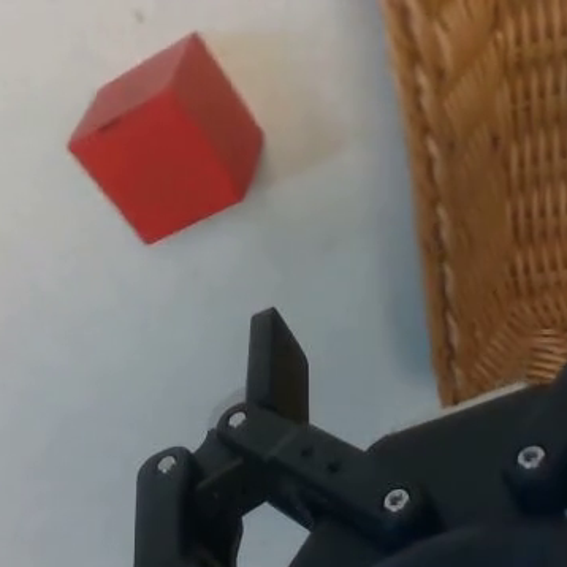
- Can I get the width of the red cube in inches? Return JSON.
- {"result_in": 3}
